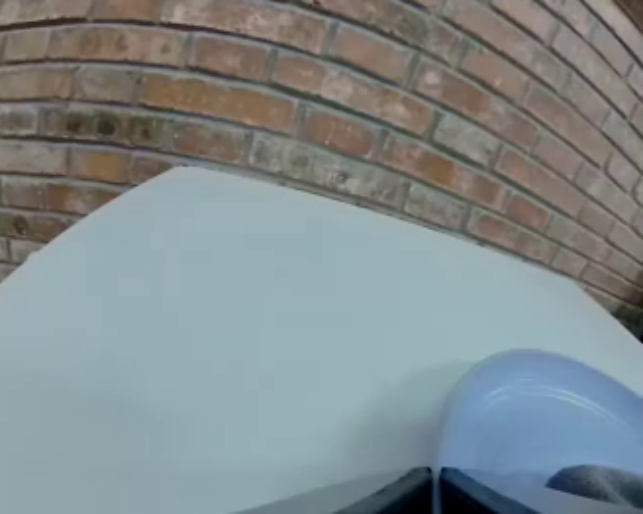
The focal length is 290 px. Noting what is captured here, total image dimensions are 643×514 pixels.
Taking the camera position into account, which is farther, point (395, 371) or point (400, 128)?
point (400, 128)

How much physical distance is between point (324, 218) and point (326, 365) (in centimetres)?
25.5

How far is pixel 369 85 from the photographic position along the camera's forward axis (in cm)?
41.9

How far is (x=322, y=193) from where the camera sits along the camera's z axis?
1.599ft

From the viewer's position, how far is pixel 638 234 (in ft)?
1.553

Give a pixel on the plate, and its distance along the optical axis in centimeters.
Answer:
(559,424), 12.2 centimeters

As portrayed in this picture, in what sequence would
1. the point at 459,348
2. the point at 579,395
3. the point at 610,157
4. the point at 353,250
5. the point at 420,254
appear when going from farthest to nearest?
the point at 610,157 → the point at 420,254 → the point at 353,250 → the point at 459,348 → the point at 579,395

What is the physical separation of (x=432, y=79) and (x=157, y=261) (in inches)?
16.55

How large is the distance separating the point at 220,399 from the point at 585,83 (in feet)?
2.196

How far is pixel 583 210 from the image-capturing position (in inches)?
18.40

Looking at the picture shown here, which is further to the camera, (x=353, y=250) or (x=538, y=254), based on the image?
(x=538, y=254)

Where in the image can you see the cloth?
[636,491]

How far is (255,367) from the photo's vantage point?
0.532 feet

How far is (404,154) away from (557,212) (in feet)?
1.112

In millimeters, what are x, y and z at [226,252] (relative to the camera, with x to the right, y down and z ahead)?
(-81, -5, 267)

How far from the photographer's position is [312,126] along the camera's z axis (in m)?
0.447

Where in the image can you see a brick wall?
[197,42]

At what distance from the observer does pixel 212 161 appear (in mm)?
471

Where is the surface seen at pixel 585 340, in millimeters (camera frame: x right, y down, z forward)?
(343, 99, 276)

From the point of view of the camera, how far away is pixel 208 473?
4.17 inches
